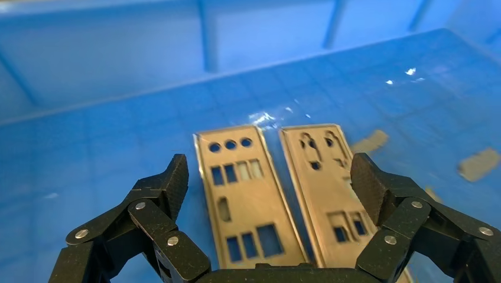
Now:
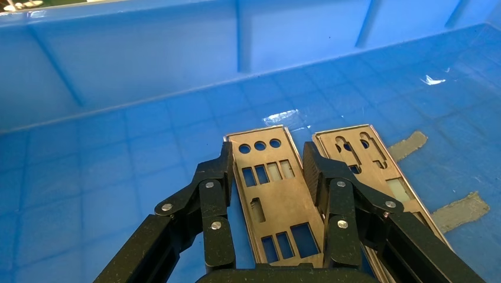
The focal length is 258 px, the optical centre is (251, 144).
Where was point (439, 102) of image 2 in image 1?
[400, 103]
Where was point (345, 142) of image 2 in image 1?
[310, 139]
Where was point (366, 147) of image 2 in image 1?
[330, 145]
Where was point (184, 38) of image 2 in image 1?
[145, 37]
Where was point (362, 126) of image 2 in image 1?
[329, 125]
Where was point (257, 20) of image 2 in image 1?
[221, 19]
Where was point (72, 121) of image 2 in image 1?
[27, 121]
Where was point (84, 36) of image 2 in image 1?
[34, 32]
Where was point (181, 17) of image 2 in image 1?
[140, 15]
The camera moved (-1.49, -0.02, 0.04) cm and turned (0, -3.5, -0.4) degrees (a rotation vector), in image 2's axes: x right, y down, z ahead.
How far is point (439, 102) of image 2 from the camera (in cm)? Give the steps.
Match in image 1: (400, 103)
Lens distortion: small
Without the rotation = (400, 103) rotated by (0, 3.5, 0.4) degrees = (422, 103)
Shift in x = 422 - 439 = -17 px
Pixels from centre = 422 - 251 = 171 px
Depth = (focal length * move right - pixels from centre * move ahead) / shift = (258 * (-1.49) - 171 * 0.04) / (-17) = (-384.42 - 6.84) / (-17) = -391.26 / (-17) = 23.0 cm
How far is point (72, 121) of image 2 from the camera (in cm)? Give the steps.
Match in image 1: (27, 121)
Lens distortion: small
Without the rotation = (27, 121) rotated by (0, 3.5, 0.4) degrees = (53, 121)
Shift in x = 53 - 72 = -19 px
Pixels from centre = 53 - 251 = -198 px
Depth = (focal length * move right - pixels from centre * move ahead) / shift = (258 * (-1.49) - (-198) * 0.04) / (-19) = (-384.42 - (-7.92)) / (-19) = -376.5 / (-19) = 19.8 cm
